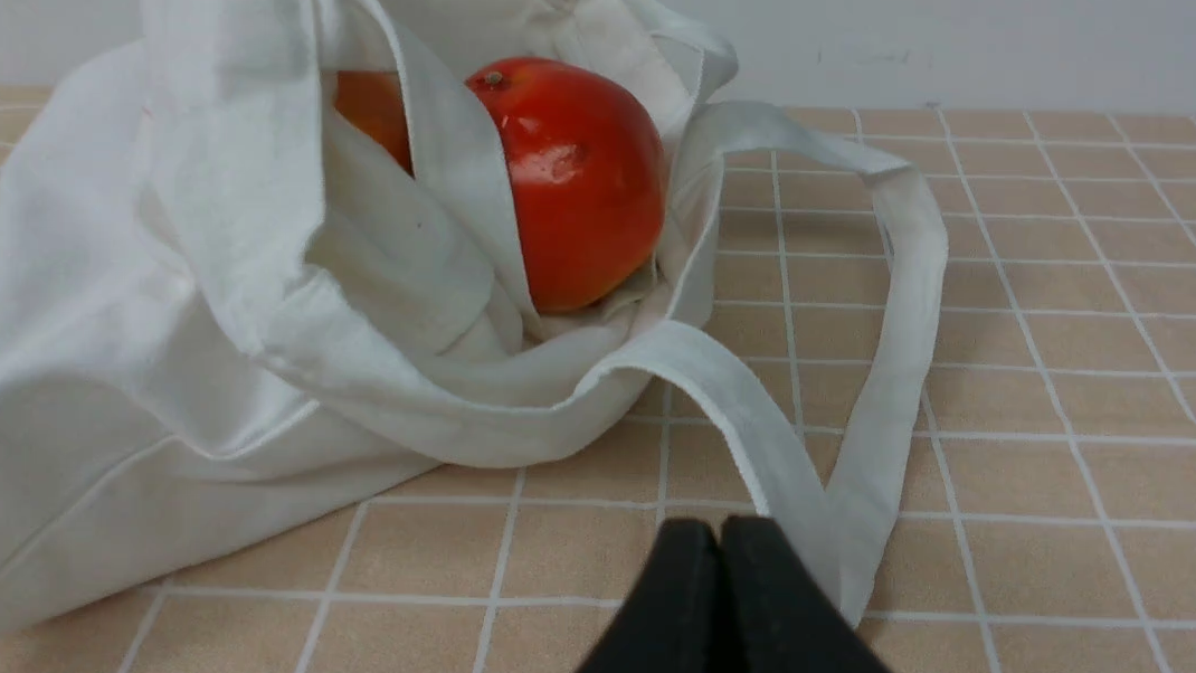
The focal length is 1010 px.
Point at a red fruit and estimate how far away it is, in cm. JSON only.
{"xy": [582, 148], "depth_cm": 30.8}
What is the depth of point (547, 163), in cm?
30.4
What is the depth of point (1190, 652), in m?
0.31
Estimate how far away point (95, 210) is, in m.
0.29
